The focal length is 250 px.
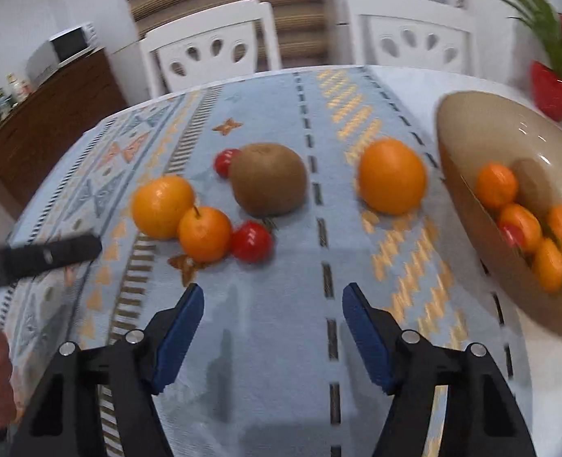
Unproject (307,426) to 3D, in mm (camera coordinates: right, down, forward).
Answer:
(16, 111, 109)

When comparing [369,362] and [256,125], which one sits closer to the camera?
[369,362]

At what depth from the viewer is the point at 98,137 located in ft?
1.349

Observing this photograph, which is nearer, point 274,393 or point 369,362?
point 369,362

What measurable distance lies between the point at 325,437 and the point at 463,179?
15.9 cm

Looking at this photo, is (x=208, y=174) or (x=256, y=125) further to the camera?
(x=256, y=125)

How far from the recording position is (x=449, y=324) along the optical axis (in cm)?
12.8

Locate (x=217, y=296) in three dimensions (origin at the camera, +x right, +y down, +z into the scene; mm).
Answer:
(-44, 48, 168)

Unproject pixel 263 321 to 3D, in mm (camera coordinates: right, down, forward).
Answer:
(-11, 59, 153)

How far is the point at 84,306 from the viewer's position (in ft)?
0.566

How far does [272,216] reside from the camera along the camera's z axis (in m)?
0.204

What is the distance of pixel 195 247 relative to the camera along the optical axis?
164mm

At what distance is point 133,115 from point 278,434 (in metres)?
0.579

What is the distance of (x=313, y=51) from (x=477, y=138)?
1573 millimetres

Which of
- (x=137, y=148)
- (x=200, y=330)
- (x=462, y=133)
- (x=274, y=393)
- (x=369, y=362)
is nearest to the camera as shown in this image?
(x=369, y=362)

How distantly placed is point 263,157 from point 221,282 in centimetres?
9.3

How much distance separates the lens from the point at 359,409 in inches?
4.32

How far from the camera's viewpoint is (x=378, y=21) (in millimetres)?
395

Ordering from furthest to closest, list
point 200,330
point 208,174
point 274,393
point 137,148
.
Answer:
point 137,148 > point 208,174 > point 200,330 > point 274,393

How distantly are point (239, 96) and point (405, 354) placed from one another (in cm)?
40.9

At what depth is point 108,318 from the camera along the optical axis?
0.164 m

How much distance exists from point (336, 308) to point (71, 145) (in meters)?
1.572

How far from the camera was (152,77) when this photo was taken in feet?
1.753
